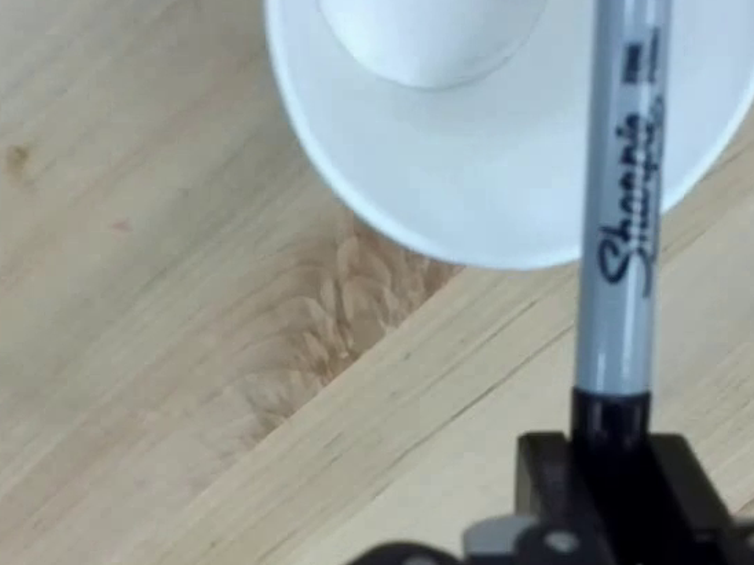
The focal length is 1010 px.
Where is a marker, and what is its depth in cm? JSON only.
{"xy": [626, 205], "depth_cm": 15.2}
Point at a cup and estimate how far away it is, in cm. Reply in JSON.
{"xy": [487, 179], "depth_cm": 21.2}
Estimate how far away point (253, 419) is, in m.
0.318
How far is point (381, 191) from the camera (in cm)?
18.5
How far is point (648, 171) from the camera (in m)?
0.152
